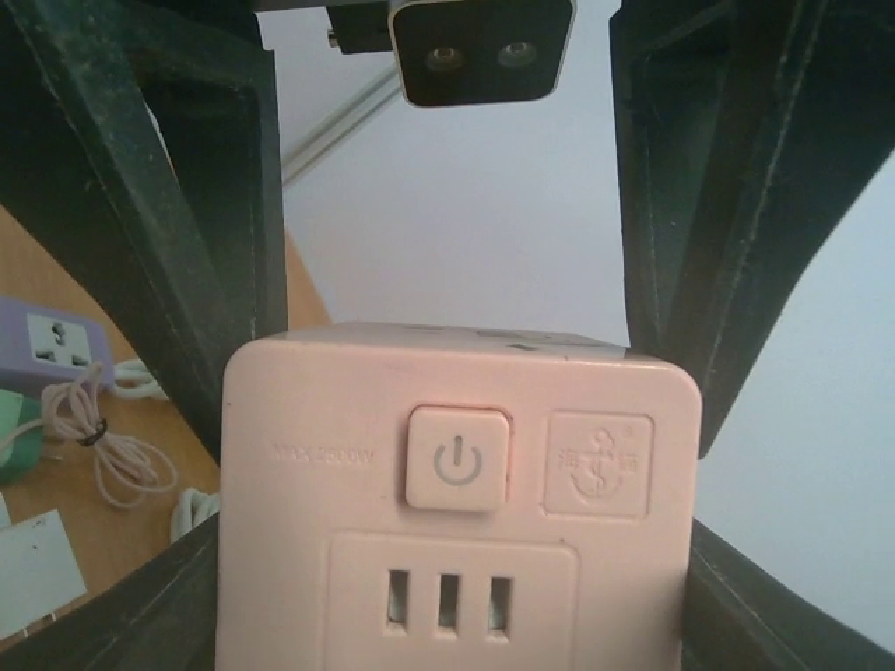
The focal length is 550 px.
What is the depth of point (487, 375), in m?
0.065
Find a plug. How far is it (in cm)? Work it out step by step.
Location: (449, 499)
Edges: (221, 497), (692, 497)
Apparent size = 692 - 221 = 471 px
Physical size ≈ 5.7 cm
Distance = focal length * physical size / apparent size = 550 * 5.7 / 471 = 6.7 cm
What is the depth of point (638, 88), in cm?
9.1
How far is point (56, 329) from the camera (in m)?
0.321
